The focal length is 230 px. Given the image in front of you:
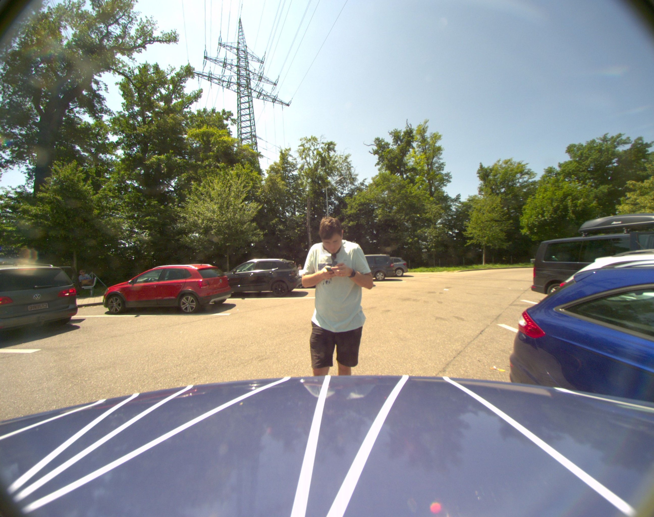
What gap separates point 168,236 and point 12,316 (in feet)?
59.8

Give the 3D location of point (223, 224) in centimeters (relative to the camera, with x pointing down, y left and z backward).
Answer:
(-255, 732, -1605)

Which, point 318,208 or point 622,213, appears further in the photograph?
point 318,208

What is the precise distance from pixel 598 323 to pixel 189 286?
789cm

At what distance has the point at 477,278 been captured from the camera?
50.2 ft

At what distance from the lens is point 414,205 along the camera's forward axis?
88.7 ft

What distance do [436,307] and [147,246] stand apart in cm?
2366

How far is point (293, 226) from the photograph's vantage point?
2460 centimetres

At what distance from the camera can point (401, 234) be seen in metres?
26.8

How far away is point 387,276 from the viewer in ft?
47.7

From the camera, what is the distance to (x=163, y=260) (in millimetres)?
20876

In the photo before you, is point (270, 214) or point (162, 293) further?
point (270, 214)

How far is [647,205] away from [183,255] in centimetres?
3219

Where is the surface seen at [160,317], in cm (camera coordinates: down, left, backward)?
(176, 520, -713)

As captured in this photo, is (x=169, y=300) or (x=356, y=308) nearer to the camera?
(x=356, y=308)

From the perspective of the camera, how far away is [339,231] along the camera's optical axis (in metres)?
27.6

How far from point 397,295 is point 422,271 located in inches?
486

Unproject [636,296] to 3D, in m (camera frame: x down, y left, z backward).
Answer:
(0.21, -1.85, -1.38)

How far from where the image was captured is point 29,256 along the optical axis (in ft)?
52.3

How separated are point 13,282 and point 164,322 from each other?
2.98 meters

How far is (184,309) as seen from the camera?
6.73 m

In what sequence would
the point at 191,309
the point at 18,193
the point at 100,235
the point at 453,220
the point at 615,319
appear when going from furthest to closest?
the point at 453,220 > the point at 18,193 > the point at 100,235 > the point at 191,309 > the point at 615,319

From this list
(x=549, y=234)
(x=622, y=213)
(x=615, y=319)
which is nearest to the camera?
(x=615, y=319)
